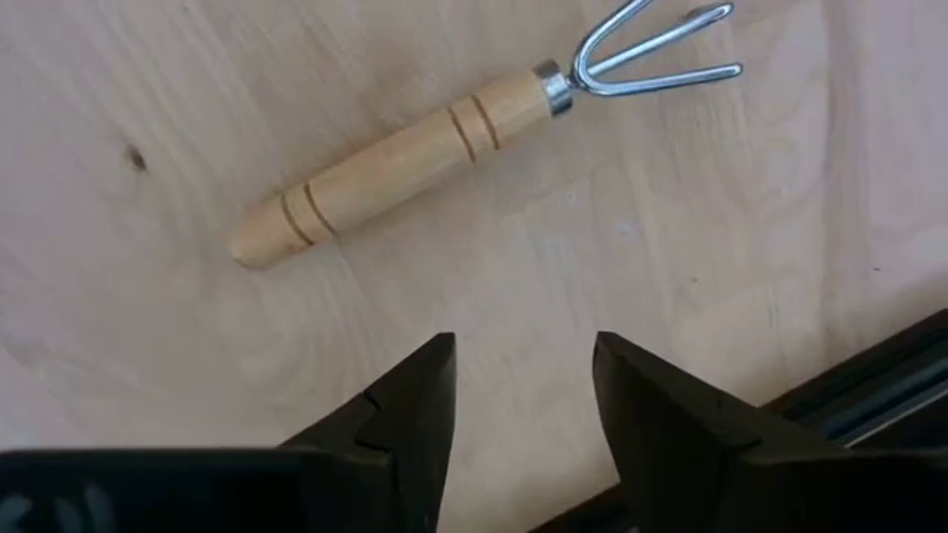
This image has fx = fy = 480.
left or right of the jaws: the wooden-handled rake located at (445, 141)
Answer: left
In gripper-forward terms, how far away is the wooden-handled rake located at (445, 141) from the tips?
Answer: roughly 2.8 centimeters
